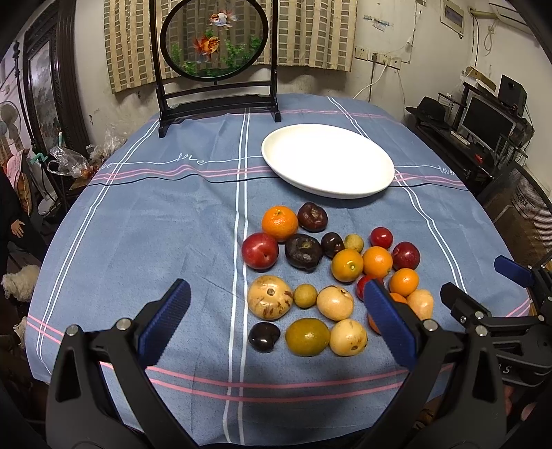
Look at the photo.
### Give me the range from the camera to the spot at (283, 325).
197 mm

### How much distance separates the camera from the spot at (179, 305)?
92 mm

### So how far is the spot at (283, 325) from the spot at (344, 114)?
611 mm

